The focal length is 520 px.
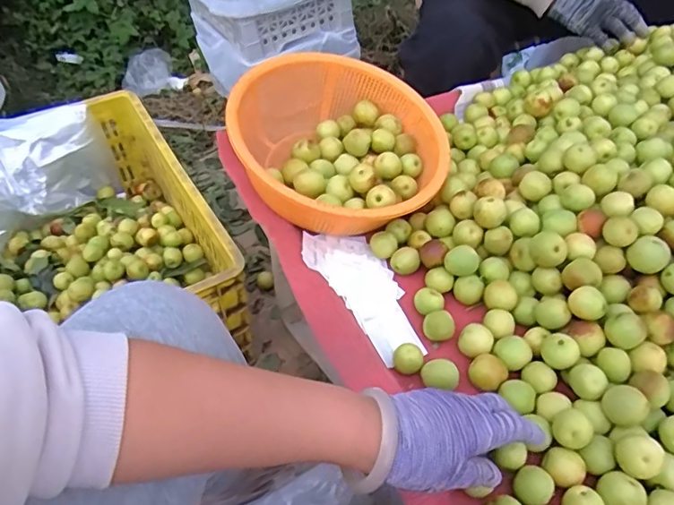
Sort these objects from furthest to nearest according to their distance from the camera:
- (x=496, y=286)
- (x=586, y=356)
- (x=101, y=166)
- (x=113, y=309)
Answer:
(x=101, y=166)
(x=496, y=286)
(x=586, y=356)
(x=113, y=309)

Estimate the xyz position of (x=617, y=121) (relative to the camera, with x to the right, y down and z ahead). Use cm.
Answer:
(38.2, -17.9, 70.8)

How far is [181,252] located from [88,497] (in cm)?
58.5

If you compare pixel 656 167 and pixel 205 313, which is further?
pixel 656 167

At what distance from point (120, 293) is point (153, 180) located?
0.796 m

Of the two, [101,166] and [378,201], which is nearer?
[378,201]

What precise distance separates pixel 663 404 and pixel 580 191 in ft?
0.756

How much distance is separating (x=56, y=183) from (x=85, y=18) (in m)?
1.024

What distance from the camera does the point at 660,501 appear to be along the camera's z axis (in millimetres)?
418

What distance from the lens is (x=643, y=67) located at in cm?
82.6

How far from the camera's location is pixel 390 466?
0.355m

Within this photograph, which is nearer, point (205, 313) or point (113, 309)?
point (113, 309)

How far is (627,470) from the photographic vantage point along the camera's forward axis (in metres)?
0.424

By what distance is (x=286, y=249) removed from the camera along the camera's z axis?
574 millimetres

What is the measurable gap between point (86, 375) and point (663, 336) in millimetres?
485

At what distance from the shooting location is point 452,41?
86.9cm

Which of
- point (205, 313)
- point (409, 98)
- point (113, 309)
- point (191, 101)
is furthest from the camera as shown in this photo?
point (191, 101)

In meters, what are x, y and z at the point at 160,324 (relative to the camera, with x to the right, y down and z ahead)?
(-0.130, 0.053, 0.383)

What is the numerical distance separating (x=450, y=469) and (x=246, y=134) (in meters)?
0.481

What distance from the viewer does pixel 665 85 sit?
0.739 meters

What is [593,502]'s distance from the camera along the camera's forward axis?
0.415m

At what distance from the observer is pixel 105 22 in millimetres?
1716

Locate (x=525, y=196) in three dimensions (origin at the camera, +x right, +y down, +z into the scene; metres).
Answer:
(0.222, -0.066, 0.611)
